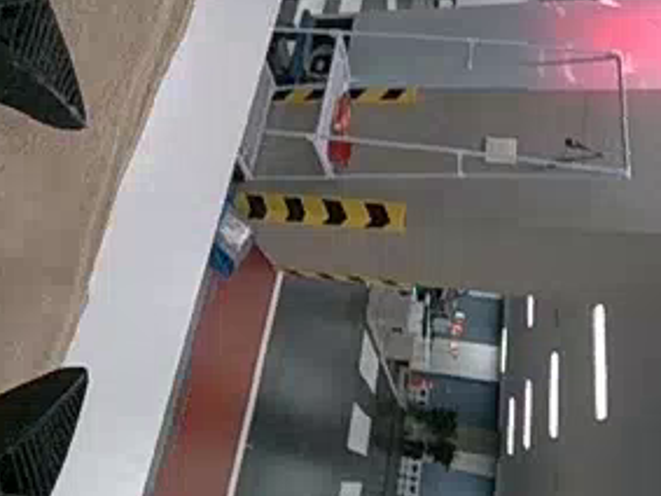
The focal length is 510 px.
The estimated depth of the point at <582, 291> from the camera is 252 cm.
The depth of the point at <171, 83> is 37 cm.
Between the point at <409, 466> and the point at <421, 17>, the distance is 1358 cm.
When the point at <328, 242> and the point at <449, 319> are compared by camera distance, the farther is the point at <449, 319>.
